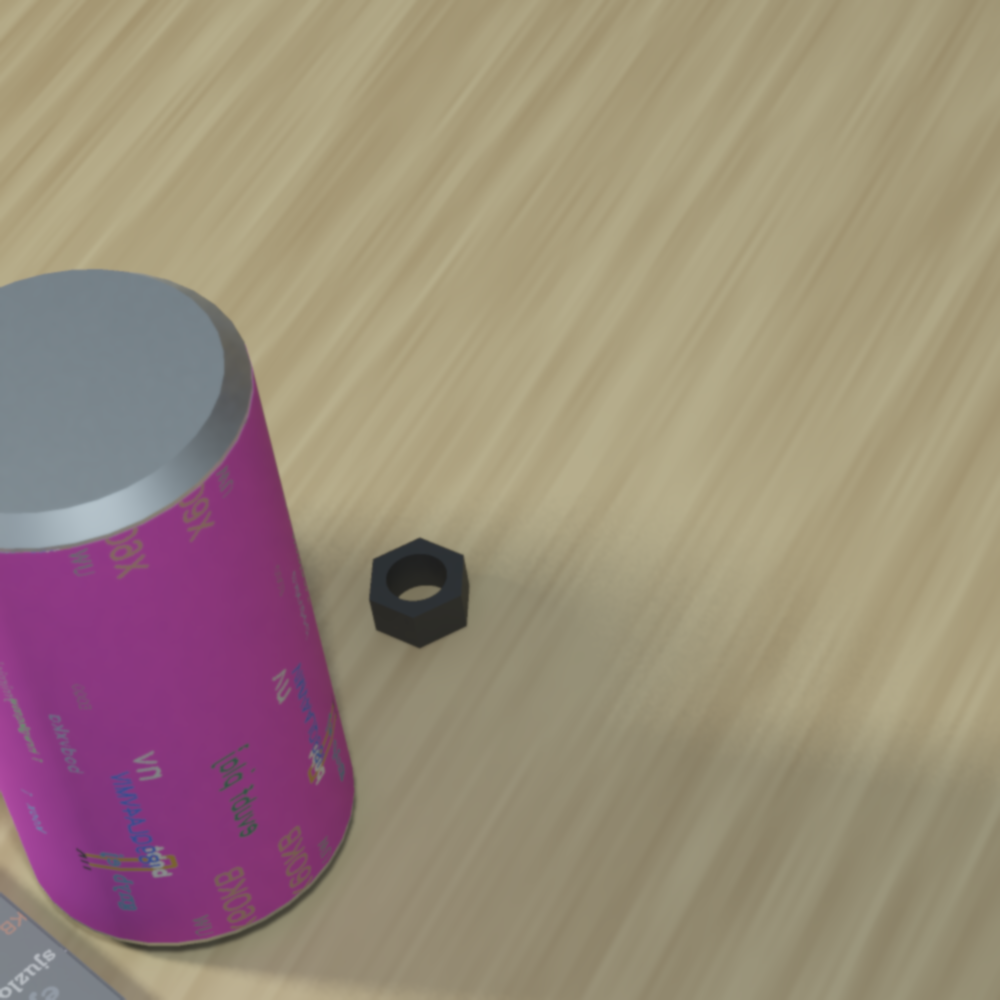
The nut near [413, 573] to the can near [154, 620], how far (inches)? Format: JSON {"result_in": 5.1}
Point [79, 336] to point [201, 428], how far (inches)? Format: JSON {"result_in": 1.3}
Point [739, 367] to point [431, 386], how far (inches)? Format: JSON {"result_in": 2.7}
Point [138, 737] to point [459, 66], how far (inches)? Format: JSON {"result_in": 10.8}
How far does the nut near [413, 573] lie from the point of view of this shot (inches)? Format: JSON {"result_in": 24.0}
Distance of the can near [154, 620] from the lens (inches)? Format: JSON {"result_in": 19.2}
Range to point [739, 367] (inches)? Format: JSON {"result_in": 25.5}
So which is further, point [79, 336] or point [755, 202]? Format: JSON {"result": "point [755, 202]"}
